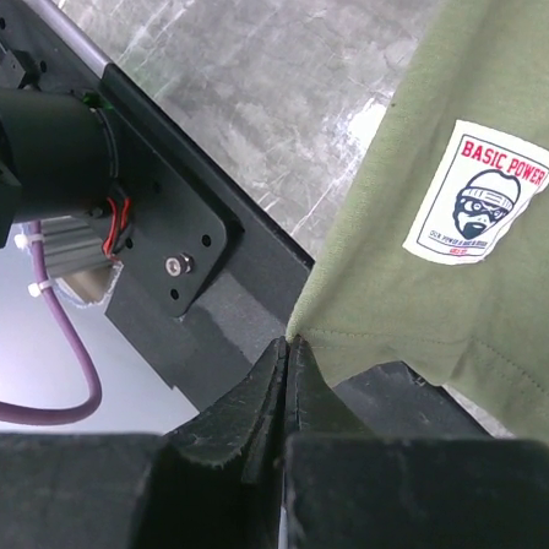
Is the sewn label at (489, 174) more than 5 cm wide from edge to edge? Answer yes or no.
no
which way should the sewn label at (489, 174) move sideways to be horizontally centered in the image? one word please.
left
